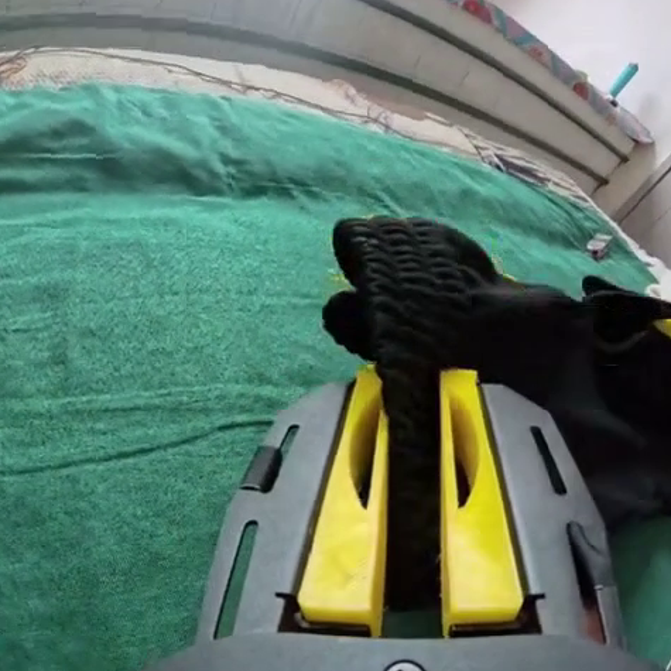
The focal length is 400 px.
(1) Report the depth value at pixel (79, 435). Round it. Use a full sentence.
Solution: Measured from the camera, pixel (79, 435) is 21 cm away.
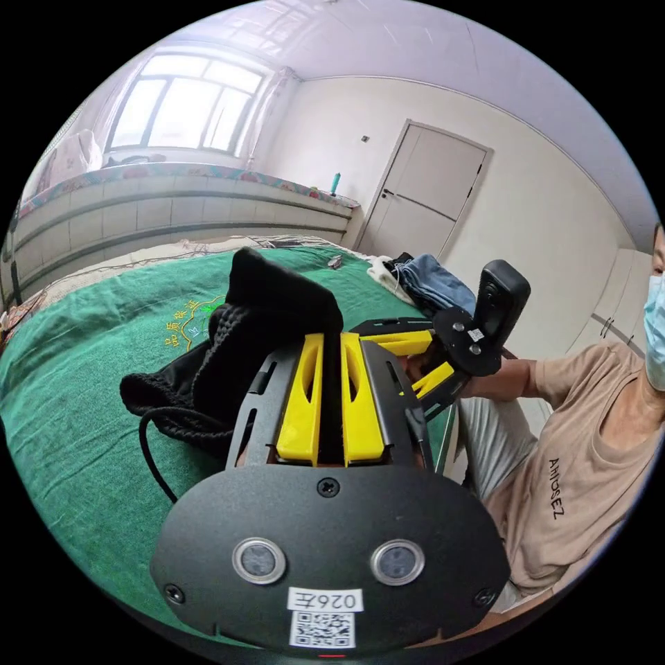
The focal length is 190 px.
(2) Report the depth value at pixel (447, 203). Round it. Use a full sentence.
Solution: Measured from the camera, pixel (447, 203) is 187 cm away.
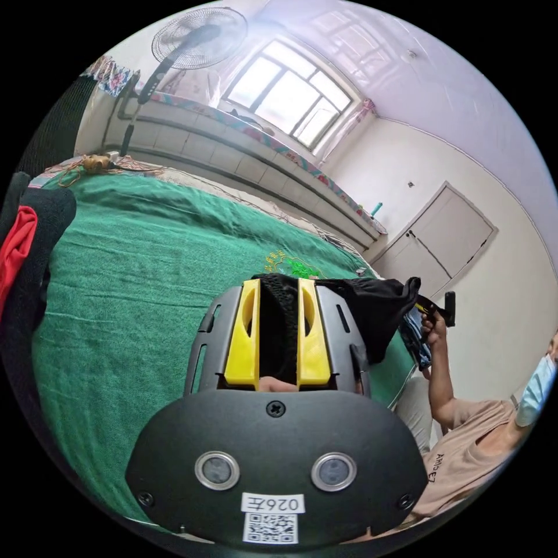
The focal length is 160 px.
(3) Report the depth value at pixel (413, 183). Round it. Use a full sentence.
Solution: Measured from the camera, pixel (413, 183) is 203 cm away.
